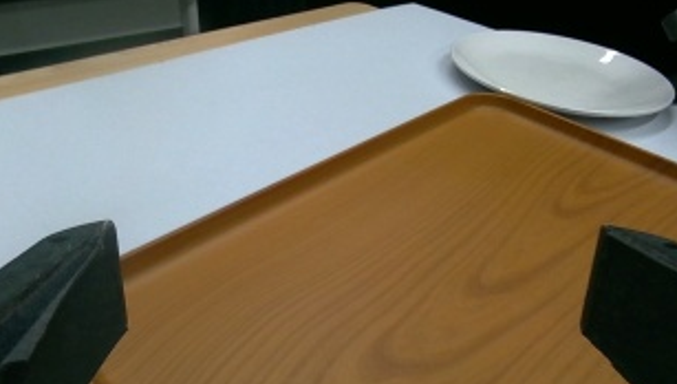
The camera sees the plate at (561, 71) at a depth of 0.504 m.
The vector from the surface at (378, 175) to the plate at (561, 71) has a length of 0.289 m.
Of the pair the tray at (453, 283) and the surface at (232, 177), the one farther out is the surface at (232, 177).
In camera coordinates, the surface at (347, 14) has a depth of 0.665 m.
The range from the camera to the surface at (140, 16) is 1.562 m.
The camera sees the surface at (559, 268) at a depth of 0.268 m.
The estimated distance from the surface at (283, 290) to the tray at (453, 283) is 0.088 m.
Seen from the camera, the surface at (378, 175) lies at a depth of 0.324 m.
